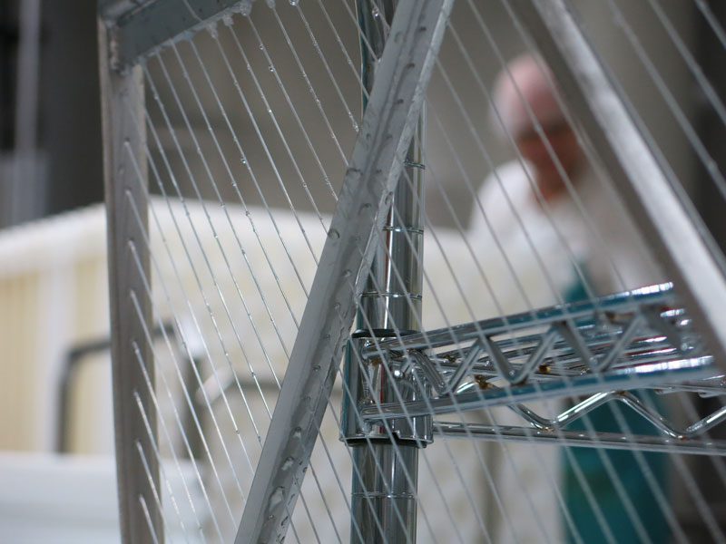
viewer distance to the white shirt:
305 centimeters
